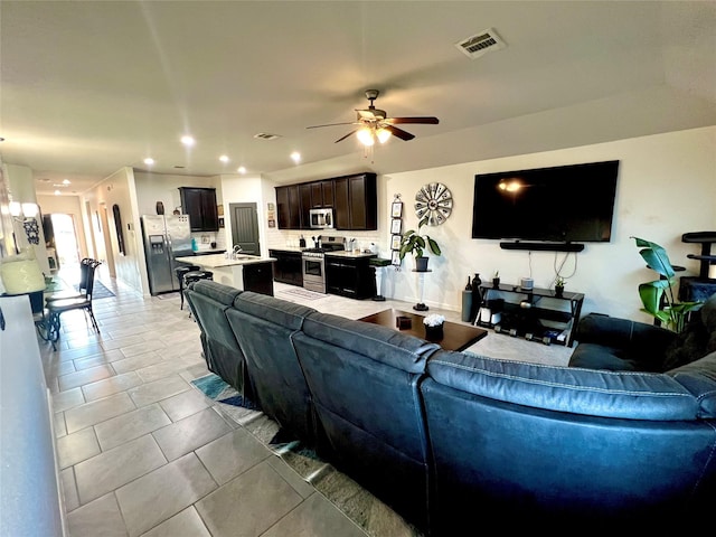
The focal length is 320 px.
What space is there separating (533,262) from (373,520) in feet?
12.8

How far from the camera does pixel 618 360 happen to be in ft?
7.43

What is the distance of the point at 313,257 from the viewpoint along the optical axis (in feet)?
22.0

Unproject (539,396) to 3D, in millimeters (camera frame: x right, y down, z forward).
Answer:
(597, 421, 1046)

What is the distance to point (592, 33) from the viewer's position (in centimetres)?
201

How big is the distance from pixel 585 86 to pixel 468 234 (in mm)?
2440

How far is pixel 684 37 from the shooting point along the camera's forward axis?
2.06 meters

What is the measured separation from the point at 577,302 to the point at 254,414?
3.75 metres

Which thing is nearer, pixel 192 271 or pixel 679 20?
pixel 679 20

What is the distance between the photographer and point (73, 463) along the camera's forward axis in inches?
79.0

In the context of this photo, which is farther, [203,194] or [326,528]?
[203,194]

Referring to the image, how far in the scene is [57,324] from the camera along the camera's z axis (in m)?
4.19

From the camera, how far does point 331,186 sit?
652 centimetres

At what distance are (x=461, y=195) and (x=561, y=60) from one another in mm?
2643

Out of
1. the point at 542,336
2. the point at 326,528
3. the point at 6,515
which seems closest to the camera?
the point at 6,515

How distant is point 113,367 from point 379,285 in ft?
14.0

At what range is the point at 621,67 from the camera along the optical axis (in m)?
2.47

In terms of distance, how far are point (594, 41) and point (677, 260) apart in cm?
270

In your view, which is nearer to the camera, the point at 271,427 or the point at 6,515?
the point at 6,515

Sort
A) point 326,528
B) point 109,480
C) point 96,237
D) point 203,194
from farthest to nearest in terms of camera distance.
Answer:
point 96,237
point 203,194
point 109,480
point 326,528

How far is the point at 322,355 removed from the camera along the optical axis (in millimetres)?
1594

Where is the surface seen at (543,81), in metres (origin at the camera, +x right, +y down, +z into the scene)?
(1.57, -1.58, 2.69)

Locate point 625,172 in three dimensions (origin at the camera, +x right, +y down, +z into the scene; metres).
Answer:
(3.05, -1.09, 3.62)
